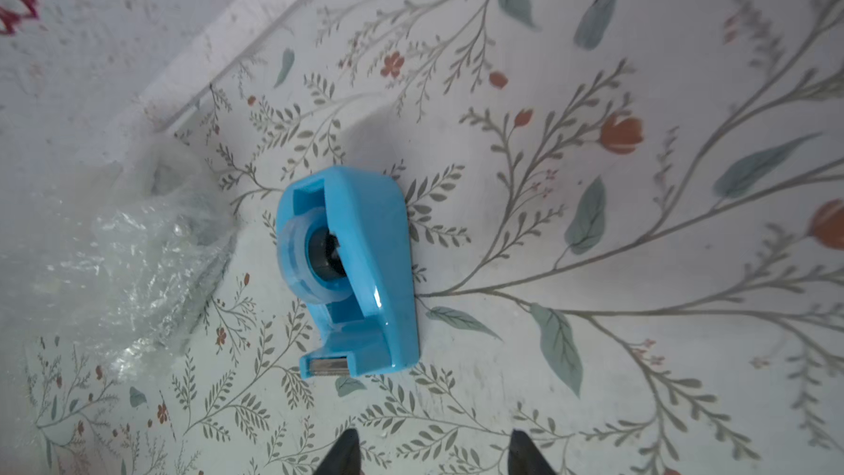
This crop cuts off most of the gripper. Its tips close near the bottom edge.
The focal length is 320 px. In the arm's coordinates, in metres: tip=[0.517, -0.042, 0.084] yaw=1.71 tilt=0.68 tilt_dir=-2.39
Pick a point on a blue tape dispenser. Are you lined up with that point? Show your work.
Blue tape dispenser: pixel (344, 258)
Spot straight below the gripper: (491, 392)
Gap right in the picture ≈ -0.057 m
Gap up in the picture ≈ 0.059 m
Picture right, in the arm's axes = (cos(yaw), sin(yaw)) = (cos(1.71), sin(1.71)) = (-0.139, 0.990)
Picture up, in the arm's axes = (-sin(yaw), cos(yaw)) = (-0.990, -0.139)
Move = gap right · picture right + gap up · picture up = -0.057 · (-0.139, 0.990) + 0.059 · (-0.990, -0.139) = (-0.050, -0.065) m
Goal = tip + move = (0.517, -0.042) + (-0.050, -0.065) = (0.467, -0.107) m
Distance to move = √((-0.050)² + (-0.065)²) = 0.082 m
Lined up (within 0.02 m)? 0.082 ≥ 0.02, so no
